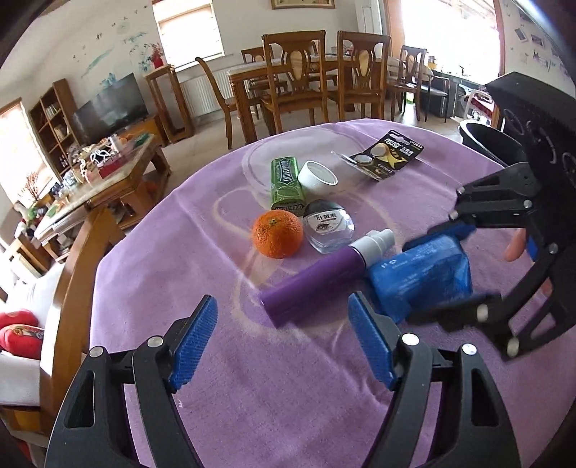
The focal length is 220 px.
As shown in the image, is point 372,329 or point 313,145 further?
point 313,145

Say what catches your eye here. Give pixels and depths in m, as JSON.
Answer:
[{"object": "purple-covered tabletop", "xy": [252, 395], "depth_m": 0.102}, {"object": "packet", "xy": [421, 277], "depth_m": 0.108}]

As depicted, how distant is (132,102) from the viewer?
211.0cm

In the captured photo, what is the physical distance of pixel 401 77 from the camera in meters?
2.00

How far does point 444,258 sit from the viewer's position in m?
0.11

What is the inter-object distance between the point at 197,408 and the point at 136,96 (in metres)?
3.49

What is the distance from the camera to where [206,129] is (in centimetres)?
264.8

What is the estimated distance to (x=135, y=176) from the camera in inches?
49.17

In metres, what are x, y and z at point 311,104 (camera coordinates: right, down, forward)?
(0.225, -1.051, 1.470)

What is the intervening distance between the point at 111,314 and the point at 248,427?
0.15 meters

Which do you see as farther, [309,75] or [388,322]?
[309,75]

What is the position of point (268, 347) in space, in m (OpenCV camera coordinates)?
(-0.009, 0.064, 0.122)

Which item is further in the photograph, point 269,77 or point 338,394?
point 269,77

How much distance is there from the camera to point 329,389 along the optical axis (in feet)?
0.33

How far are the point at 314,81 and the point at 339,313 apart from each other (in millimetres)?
1874

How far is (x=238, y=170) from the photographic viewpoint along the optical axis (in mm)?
254

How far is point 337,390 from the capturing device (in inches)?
3.87

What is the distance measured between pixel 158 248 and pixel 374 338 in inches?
7.70
